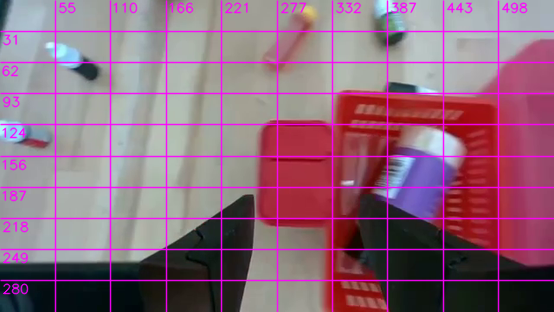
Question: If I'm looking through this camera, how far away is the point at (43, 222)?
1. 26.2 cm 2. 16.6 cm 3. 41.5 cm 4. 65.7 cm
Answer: 1

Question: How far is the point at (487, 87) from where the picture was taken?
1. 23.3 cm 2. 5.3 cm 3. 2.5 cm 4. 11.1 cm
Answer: 1

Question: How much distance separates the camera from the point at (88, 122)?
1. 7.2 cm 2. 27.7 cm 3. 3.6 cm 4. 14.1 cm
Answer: 2

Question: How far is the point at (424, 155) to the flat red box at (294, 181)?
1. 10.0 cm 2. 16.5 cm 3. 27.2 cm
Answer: 1

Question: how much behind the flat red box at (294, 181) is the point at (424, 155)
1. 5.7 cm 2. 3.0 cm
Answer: 2

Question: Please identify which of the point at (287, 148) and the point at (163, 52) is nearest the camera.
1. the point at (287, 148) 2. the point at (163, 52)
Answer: 1

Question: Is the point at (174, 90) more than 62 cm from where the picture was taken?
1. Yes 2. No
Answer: 2

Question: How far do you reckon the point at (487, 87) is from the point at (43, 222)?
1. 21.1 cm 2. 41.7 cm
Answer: 2

